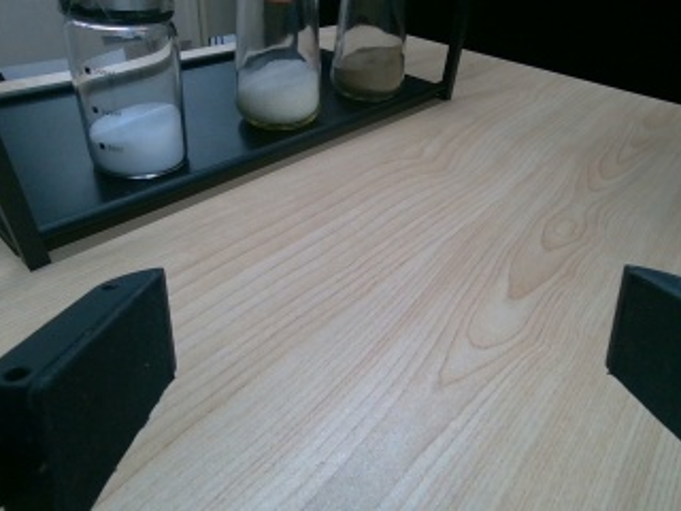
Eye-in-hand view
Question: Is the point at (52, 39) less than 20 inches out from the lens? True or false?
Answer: False

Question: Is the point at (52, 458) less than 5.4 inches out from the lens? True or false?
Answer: True

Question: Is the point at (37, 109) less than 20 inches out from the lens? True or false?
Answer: True

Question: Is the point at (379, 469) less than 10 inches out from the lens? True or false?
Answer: True

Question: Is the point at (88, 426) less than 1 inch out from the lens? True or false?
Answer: False

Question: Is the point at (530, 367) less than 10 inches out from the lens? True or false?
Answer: True

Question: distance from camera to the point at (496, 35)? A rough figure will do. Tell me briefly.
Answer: Approximately 29 inches.

